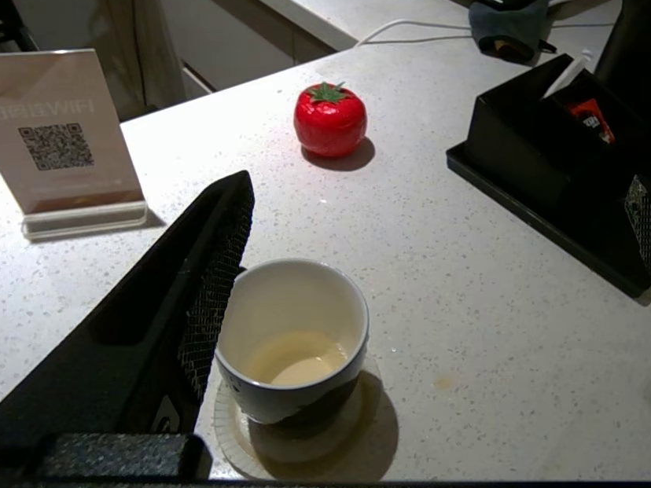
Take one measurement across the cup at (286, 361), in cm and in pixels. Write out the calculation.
Real size ~ 10.3 cm
Edges: (269, 425), (315, 261)
Size in the image = sqrt((315 - 269)**2 + (425 - 261)**2) = 170 px
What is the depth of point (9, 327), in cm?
38.4
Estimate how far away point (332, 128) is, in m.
0.519
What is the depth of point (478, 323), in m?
0.425
